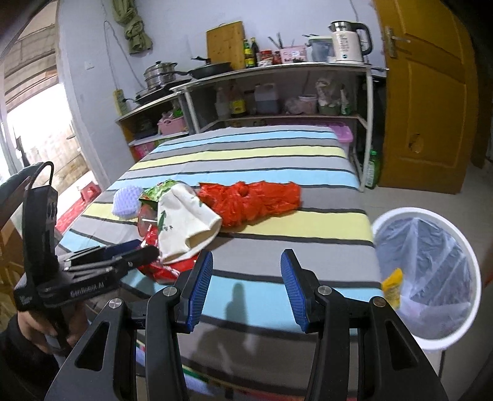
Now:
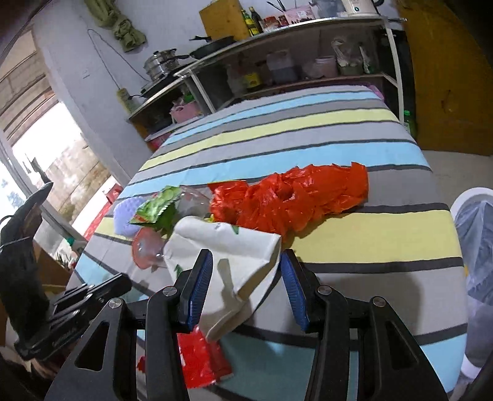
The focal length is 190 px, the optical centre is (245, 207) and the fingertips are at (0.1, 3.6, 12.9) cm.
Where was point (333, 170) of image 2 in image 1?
[278, 185]
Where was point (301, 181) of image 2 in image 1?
[254, 188]
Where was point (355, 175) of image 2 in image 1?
[290, 189]
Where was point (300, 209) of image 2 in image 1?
[252, 204]
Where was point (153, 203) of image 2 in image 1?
[157, 189]
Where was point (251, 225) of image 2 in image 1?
[221, 208]
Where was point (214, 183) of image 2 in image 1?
[201, 183]
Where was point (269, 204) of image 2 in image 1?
[233, 197]
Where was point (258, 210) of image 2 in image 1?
[226, 200]
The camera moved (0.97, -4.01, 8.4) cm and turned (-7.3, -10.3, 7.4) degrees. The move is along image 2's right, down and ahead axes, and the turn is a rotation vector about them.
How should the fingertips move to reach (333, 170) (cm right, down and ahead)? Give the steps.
In image 1: (278, 185)
Lens distortion: too large to triangulate
Depth by eye ~ 12.6 cm
Right of the camera ~ 6.5 cm
Down from the camera ~ -2.7 cm
From the fingertips = (right, down, depth) - fingertips = (6.5, -2.7, 12.6) - (0.1, 3.6, 12.9) = (6.4, -6.3, -0.3) cm
Would the fingertips close on that exact spot? no
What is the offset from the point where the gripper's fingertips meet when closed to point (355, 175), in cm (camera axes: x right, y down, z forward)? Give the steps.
In image 1: (290, 189)
Lens distortion: too large to triangulate
Depth by eye ~ 12.0 cm
Right of the camera ~ 8.0 cm
Down from the camera ~ -2.3 cm
From the fingertips = (right, down, depth) - fingertips = (8.0, -2.3, 12.0) - (0.1, 3.6, 12.9) = (7.9, -5.9, -0.9) cm
Would the fingertips close on that exact spot? no
